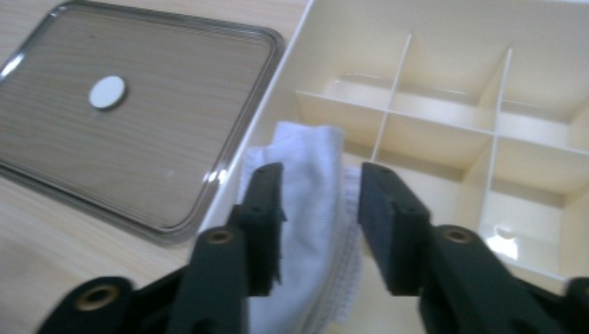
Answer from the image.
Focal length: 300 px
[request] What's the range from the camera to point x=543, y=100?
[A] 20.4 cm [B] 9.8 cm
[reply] [A] 20.4 cm
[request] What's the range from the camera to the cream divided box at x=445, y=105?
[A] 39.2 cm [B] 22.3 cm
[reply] [B] 22.3 cm
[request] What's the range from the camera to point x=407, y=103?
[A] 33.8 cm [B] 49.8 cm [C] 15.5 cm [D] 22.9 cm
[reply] [D] 22.9 cm
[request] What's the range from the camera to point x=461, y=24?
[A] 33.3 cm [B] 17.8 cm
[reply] [B] 17.8 cm
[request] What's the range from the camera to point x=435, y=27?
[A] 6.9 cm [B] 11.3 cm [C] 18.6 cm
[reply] [C] 18.6 cm
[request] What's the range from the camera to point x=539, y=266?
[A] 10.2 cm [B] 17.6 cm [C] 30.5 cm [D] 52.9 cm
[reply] [B] 17.6 cm
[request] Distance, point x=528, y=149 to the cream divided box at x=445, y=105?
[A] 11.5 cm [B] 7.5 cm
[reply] [B] 7.5 cm
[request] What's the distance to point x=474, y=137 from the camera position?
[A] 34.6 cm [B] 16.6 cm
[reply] [B] 16.6 cm
